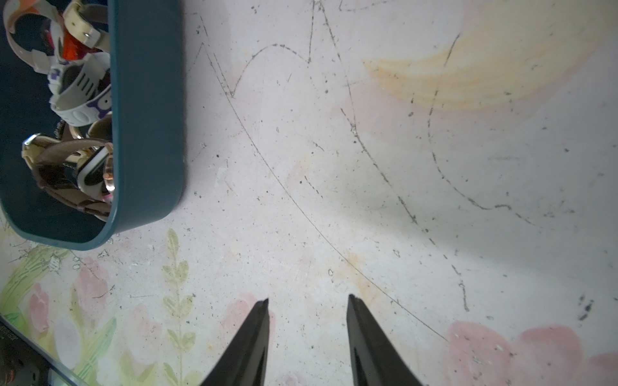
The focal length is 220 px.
According to the camera on the gripper, do we move up or down to point at the teal storage box at (x=145, y=22)?
A) down B) up
Answer: B) up
Left or right of the gripper: the teal storage box at (x=145, y=22)?
A) left B) right
Answer: A) left
How far ahead, along the approach direction, is the teal storage box at (x=145, y=22) from the gripper fingers?
A) 0.439 m B) 0.235 m C) 0.067 m D) 0.125 m
Answer: D) 0.125 m
